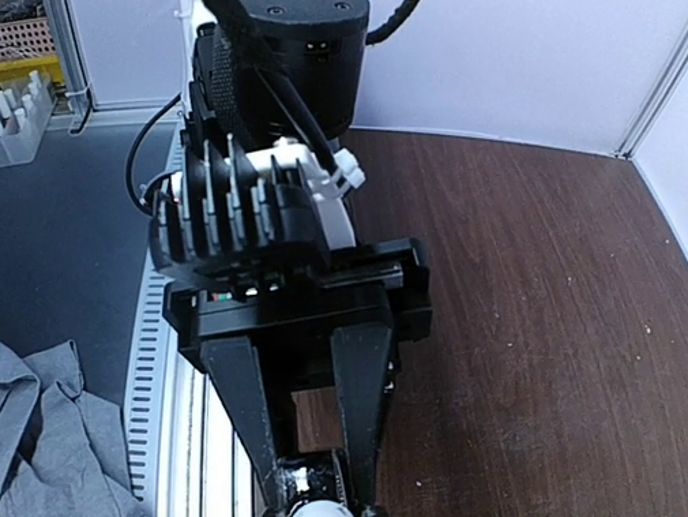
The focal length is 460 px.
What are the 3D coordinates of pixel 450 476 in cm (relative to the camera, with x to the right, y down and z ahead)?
(10.6, 21.0, 40.8)

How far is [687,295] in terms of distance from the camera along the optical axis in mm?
597

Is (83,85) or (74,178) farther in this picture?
(83,85)

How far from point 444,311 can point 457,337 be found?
0.034 metres

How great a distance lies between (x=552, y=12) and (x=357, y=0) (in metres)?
0.609

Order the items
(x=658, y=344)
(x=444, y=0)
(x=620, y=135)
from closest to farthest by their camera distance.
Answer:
(x=658, y=344) < (x=444, y=0) < (x=620, y=135)

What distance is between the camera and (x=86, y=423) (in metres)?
0.371

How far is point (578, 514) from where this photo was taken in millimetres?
392

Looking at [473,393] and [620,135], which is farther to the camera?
[620,135]

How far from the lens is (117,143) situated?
24.17 inches

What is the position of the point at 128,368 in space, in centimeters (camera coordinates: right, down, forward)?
(-21.8, 11.1, 42.4)

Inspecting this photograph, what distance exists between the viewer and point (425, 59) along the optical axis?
66.3 centimetres

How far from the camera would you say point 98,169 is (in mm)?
578

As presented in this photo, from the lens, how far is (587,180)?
71.2 cm

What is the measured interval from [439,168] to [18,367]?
1.962ft

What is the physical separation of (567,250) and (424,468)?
1.231 ft

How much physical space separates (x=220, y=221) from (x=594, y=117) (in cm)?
88.6

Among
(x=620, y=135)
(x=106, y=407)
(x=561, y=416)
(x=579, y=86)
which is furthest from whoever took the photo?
(x=620, y=135)

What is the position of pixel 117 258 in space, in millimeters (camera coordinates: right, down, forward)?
(-265, -2, 499)

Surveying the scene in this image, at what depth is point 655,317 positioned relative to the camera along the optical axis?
0.562 meters

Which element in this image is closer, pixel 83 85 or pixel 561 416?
pixel 561 416

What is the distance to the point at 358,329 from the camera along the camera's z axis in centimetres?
15.0

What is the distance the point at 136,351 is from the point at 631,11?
2.838ft
